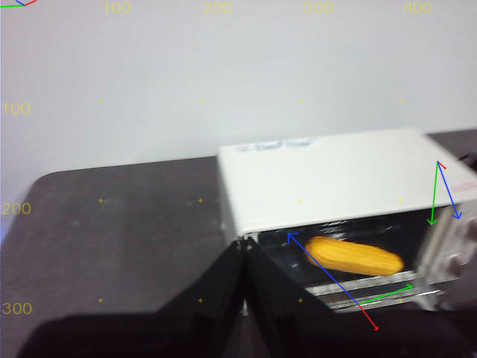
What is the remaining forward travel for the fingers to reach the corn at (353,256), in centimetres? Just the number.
30.4
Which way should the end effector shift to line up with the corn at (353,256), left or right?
right
